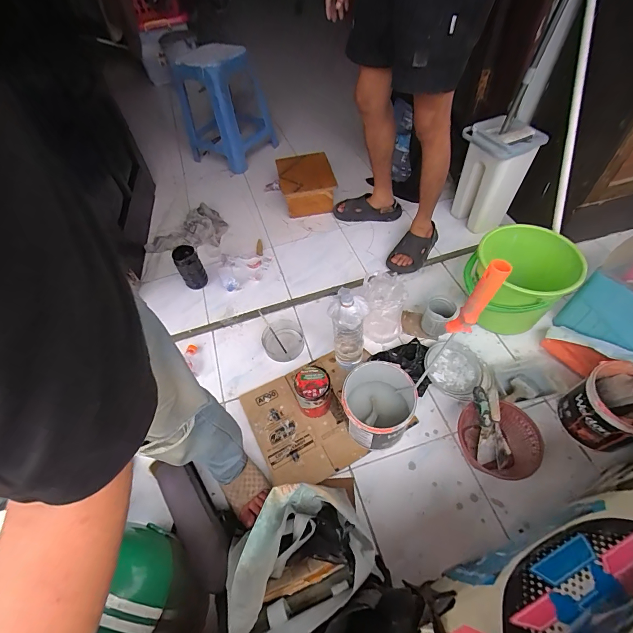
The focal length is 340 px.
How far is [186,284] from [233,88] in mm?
1486

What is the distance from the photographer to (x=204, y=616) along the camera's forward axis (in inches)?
26.71

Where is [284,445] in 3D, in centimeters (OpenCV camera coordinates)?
(-8.9, 35.8, 95.3)

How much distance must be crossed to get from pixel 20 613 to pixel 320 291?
1.107 metres

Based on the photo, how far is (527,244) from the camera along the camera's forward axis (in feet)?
3.574

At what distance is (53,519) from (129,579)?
2.034 feet

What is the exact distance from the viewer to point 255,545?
63.4 cm

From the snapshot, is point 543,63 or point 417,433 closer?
point 417,433

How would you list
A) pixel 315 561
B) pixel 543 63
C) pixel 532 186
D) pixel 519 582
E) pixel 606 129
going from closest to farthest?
1. pixel 519 582
2. pixel 315 561
3. pixel 606 129
4. pixel 543 63
5. pixel 532 186

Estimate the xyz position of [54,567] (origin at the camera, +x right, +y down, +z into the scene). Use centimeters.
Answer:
(-15.8, 15.1, 20.7)

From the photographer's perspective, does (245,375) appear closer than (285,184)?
Yes

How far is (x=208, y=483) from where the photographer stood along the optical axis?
2.940 ft

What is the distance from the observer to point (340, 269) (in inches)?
51.27

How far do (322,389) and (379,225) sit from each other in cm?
82.7

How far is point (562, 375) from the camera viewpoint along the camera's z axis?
1022 millimetres

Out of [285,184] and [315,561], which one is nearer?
[315,561]

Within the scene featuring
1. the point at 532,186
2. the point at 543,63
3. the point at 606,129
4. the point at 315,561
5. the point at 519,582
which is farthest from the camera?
the point at 532,186

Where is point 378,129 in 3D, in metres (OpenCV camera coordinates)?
(0.222, -0.675, 1.234)

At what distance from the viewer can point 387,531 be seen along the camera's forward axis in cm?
83.9

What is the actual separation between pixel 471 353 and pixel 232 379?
776mm

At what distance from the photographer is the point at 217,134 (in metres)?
1.931

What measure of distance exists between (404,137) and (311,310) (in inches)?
35.47

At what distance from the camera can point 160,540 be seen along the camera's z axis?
2.407 feet
